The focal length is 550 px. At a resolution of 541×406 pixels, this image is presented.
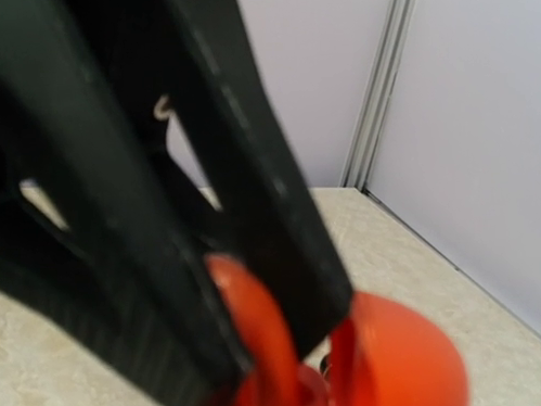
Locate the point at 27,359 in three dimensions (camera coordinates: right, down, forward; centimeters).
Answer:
(-20.4, 13.2, 43.3)

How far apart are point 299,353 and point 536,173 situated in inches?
27.45

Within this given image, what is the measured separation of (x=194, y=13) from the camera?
0.253 ft

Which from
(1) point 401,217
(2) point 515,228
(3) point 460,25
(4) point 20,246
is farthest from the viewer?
(1) point 401,217

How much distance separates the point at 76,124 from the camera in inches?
2.35

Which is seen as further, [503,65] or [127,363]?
[503,65]

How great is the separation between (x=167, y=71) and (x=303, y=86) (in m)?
0.83

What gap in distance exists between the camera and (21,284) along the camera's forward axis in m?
0.08

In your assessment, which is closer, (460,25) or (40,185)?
(40,185)

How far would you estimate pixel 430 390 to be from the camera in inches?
3.03

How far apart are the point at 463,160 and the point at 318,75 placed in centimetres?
27.2

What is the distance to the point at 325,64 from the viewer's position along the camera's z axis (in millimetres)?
891

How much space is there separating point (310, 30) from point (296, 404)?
0.83 meters

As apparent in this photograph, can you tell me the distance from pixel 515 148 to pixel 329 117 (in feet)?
1.10

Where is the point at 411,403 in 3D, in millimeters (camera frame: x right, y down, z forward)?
(20, 29, 76)

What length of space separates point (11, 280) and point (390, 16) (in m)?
0.91

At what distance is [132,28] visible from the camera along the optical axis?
0.09 m

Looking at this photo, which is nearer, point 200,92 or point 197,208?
point 200,92

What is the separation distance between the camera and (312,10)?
0.83 m

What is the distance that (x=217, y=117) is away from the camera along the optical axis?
7.6 cm

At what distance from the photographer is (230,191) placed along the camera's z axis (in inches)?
3.08

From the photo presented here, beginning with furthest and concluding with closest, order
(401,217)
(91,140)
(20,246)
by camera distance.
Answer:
(401,217) → (20,246) → (91,140)

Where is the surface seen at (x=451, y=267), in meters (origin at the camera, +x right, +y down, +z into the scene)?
(0.255, 0.091, 0.758)
